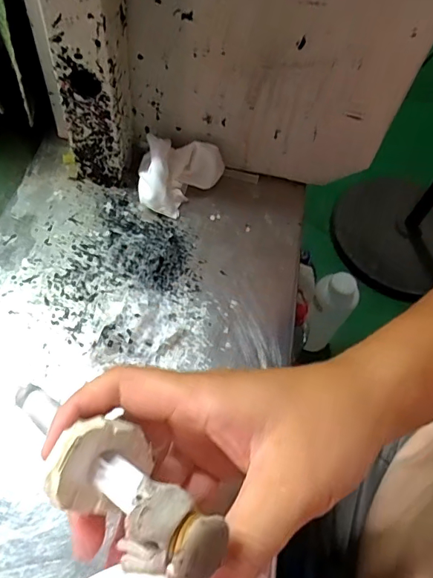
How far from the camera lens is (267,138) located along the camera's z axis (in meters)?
0.35

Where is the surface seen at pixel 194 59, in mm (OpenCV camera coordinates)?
(-15, -160, 304)

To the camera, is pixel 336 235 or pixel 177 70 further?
pixel 336 235

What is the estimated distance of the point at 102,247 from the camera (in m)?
0.34

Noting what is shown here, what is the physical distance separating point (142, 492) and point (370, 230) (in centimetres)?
112.5

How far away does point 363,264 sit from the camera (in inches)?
45.88

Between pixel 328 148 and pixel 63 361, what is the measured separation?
25.3 centimetres

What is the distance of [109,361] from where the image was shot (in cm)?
29.8

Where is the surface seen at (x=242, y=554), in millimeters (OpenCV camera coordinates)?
(9, 92, 164)

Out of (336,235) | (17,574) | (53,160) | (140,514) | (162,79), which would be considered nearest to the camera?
(140,514)

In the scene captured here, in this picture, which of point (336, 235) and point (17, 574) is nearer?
point (17, 574)

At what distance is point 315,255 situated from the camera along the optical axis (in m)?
1.23

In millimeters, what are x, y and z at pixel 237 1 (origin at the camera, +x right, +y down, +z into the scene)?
(13, -176, 267)

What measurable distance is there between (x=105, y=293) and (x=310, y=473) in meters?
0.20

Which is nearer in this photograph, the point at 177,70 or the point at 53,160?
the point at 177,70

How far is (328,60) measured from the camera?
0.29m

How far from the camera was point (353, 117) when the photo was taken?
0.33 m

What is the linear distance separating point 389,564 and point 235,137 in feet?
1.09

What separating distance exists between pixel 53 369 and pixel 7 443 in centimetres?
4.9

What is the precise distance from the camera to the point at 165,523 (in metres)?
0.15

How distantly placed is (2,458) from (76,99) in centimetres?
23.3

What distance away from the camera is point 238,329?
0.32m

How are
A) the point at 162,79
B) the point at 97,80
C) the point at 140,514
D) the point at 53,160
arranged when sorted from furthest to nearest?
the point at 53,160 → the point at 162,79 → the point at 97,80 → the point at 140,514
